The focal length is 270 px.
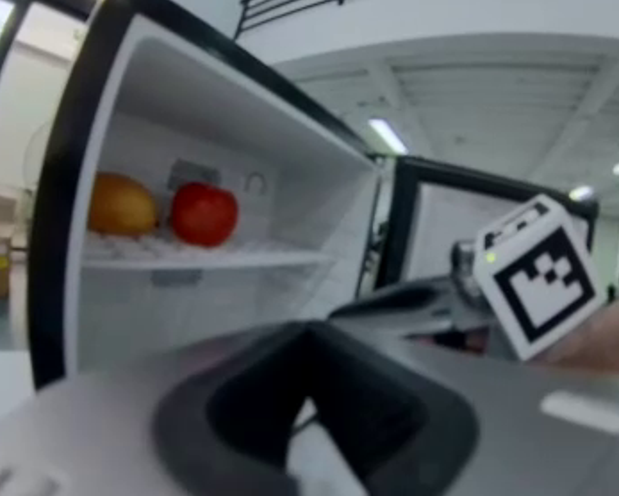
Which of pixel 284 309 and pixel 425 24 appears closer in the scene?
pixel 284 309

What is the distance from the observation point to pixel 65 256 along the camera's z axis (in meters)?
0.12

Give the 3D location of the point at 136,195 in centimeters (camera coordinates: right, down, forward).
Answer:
(-16.9, -4.5, 23.1)

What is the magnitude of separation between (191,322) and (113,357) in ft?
0.45

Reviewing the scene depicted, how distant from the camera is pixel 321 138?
0.28 meters

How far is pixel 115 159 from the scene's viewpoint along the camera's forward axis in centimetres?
27.5

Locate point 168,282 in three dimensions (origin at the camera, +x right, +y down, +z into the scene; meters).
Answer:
(-0.215, 0.060, 0.393)

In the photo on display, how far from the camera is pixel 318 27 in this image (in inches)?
71.75

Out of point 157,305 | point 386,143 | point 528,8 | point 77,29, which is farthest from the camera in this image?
point 386,143

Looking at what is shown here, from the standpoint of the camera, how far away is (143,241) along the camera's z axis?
0.814ft

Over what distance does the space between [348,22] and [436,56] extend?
0.83 meters

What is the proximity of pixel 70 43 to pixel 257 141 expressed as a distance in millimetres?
3111

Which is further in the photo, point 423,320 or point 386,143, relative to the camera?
point 386,143

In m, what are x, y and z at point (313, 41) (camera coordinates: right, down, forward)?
(0.039, -1.711, 1.828)

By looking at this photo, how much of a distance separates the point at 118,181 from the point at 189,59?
14.7 centimetres

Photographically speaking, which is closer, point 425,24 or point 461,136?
point 425,24

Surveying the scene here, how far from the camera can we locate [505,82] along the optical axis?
1875mm

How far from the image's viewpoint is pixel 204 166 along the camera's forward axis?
38.3 centimetres

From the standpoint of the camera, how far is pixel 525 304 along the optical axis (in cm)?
13.1

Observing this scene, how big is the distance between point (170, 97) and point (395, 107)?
297.1 cm

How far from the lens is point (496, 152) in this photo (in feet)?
11.12

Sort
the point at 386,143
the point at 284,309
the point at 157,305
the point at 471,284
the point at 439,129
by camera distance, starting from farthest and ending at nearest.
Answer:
the point at 386,143 → the point at 439,129 → the point at 284,309 → the point at 157,305 → the point at 471,284

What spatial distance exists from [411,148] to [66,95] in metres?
4.16
